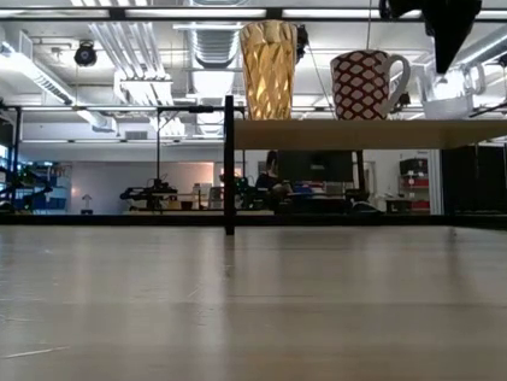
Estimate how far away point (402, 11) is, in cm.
58.1
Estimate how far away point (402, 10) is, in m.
0.576
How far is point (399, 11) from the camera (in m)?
0.578
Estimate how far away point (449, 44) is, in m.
0.533
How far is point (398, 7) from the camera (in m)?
0.556
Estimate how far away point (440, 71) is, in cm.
54.8
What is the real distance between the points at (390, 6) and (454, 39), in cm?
9.7
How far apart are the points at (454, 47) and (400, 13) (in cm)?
10.0
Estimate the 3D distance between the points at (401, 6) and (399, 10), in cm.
1.2
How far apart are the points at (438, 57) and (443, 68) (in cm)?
1.6
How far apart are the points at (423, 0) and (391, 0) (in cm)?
8.3
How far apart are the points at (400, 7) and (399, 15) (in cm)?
3.0
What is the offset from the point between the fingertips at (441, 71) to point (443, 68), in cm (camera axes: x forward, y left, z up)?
-0.7, 0.1, 0.3
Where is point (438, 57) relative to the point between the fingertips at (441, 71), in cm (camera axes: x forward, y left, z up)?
-0.8, 0.8, 1.8
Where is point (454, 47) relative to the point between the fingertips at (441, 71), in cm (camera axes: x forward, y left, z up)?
-2.1, -0.5, 2.8
